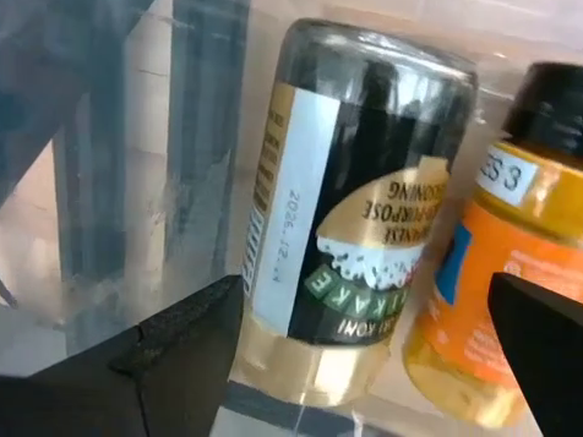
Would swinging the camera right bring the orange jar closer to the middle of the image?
yes
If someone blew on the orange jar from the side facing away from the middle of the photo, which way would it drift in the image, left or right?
left
